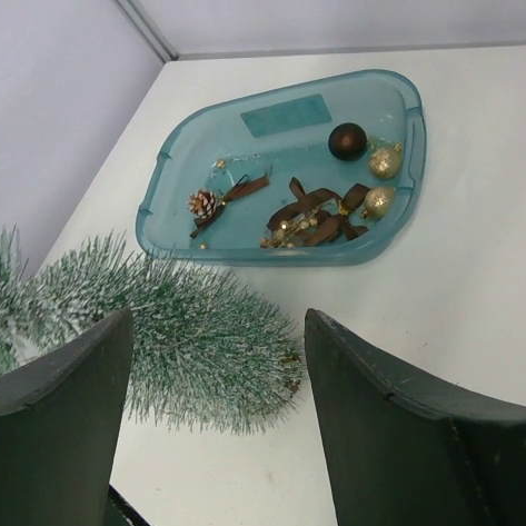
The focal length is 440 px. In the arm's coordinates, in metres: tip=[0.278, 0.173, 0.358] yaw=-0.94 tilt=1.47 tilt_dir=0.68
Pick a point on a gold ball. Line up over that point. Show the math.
Gold ball: at (385, 161)
Spot straight below the gripper: (405, 460)
Error right in the picture ≈ 0.056 m (measured parallel to the ground, though from here the point appears left of the landing spot)
Error up in the picture ≈ 0.318 m
Picture right, in the arm's axes = (cos(yaw), sin(yaw)) = (cos(-0.94), sin(-0.94)) = (0.590, -0.808)
Picture up, in the arm's axes = (-sin(yaw), cos(yaw)) = (0.808, 0.590)
Move = error right × picture right + error up × picture up = 0.056 × (0.590, -0.808) + 0.318 × (0.808, 0.590) = (0.290, 0.142) m
New position = tip + move = (0.278, 0.173) + (0.290, 0.142) = (0.568, 0.315) m
Length of the move = √(0.290² + 0.142²) = 0.323 m
Already lined up (within 0.02 m)? 0.323 ≥ 0.02, so no
